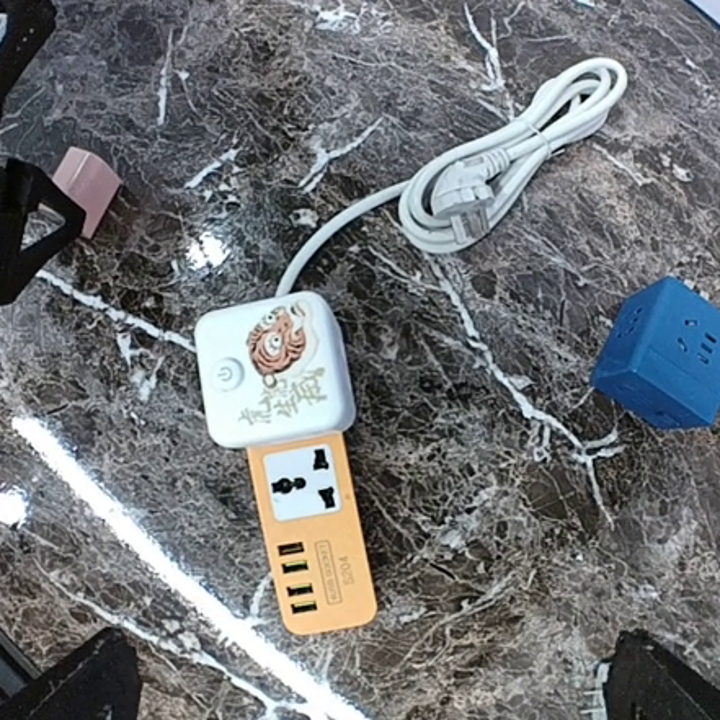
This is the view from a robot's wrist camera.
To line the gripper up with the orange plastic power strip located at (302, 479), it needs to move 3.6cm to the left.
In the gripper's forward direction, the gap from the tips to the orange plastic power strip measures 16.5cm.
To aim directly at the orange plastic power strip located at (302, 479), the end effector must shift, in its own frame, down.
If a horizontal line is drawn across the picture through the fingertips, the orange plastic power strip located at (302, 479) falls above it.
